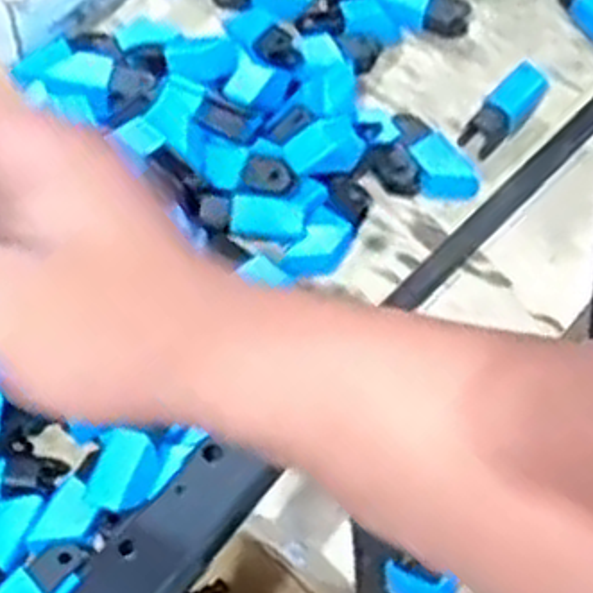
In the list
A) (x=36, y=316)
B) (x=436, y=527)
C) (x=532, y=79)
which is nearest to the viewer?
(x=36, y=316)

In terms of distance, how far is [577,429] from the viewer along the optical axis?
35.2 cm

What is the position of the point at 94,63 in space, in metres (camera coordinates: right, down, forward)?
(-0.155, -0.178, 0.945)

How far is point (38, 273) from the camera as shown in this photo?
0.34m

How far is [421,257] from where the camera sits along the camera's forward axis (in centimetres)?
90.9

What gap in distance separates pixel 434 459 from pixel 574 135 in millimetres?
664

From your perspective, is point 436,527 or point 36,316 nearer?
point 36,316

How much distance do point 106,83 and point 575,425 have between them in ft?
2.14

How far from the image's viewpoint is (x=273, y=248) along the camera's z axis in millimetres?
901

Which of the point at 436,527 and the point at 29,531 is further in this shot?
the point at 29,531

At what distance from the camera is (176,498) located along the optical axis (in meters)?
0.46

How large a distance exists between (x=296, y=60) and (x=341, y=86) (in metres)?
0.06

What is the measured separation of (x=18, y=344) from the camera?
33.8cm

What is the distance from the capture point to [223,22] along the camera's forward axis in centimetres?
104.3

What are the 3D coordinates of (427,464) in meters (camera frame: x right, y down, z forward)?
(0.038, 0.049, 0.360)

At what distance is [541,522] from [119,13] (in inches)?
30.72

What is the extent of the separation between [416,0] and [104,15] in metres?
0.26

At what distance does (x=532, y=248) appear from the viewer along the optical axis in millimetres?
911

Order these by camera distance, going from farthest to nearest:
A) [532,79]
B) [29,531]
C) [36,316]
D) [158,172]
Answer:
[532,79]
[158,172]
[29,531]
[36,316]

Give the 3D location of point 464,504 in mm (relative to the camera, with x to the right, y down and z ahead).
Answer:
(49, 61, 362)

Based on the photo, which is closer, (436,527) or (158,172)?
(436,527)

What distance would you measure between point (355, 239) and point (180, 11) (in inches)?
11.26

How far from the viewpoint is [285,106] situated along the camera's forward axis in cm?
94.0
